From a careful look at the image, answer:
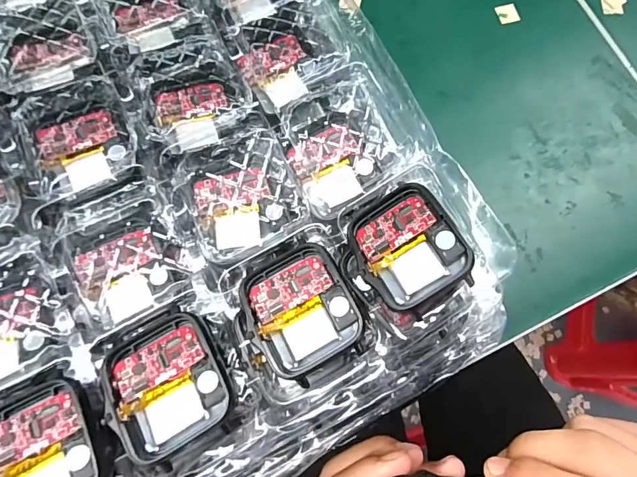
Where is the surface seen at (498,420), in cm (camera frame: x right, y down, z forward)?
(21.1, 21.2, 46.6)

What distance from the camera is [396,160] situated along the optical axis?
0.173m

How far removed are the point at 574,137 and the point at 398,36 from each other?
0.143 meters

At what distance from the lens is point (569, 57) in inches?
10.62

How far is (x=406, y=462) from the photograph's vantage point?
18.1cm

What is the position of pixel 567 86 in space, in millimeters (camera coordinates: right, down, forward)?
(176, -108, 266)

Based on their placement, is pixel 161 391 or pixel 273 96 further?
pixel 273 96

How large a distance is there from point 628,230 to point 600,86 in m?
0.106

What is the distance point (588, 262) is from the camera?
0.784 ft

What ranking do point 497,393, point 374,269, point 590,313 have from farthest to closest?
1. point 590,313
2. point 497,393
3. point 374,269

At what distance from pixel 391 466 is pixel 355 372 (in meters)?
0.047

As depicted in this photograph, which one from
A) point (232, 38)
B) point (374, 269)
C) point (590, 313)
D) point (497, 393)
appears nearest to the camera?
point (374, 269)

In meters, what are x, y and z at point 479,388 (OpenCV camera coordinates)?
(0.196, 0.181, 0.483)

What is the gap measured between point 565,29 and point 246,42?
0.778 ft

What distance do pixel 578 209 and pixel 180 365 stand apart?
0.242 metres

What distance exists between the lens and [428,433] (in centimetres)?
50.0

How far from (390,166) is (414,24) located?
0.573ft

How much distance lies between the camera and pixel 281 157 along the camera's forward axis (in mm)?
179

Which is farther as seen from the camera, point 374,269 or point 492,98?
point 492,98

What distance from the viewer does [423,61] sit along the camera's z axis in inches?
11.01

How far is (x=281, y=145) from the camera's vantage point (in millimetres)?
180

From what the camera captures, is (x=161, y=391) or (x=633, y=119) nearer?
(x=161, y=391)

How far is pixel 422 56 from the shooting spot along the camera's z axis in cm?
28.0
